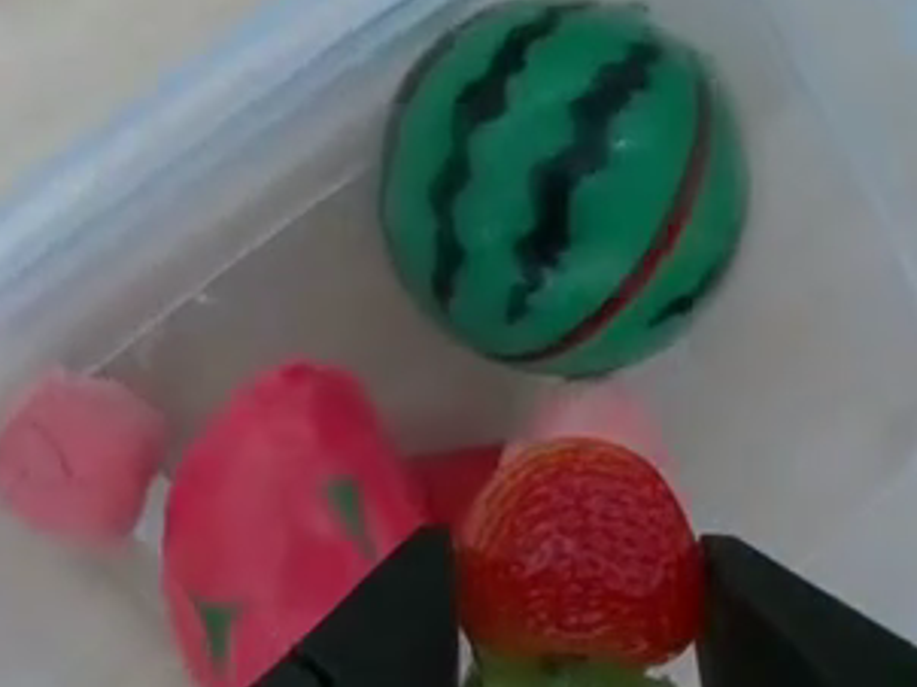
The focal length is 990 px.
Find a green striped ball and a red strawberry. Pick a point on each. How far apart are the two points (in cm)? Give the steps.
Green striped ball: at (563, 180), depth ≈ 13.9 cm
Red strawberry: at (572, 557), depth ≈ 9.7 cm
Offset in the image plane ≈ 4.7 cm
Depth offset = 13.9 - 9.7 = 4.2 cm
Straight-line distance = sqrt(offset in the image plane^2 + depth offset^2) = sqrt(4.7^2 + 4.2^2) = 6.3 cm
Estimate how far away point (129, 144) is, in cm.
17.9
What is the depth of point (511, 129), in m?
0.14
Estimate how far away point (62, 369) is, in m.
0.18
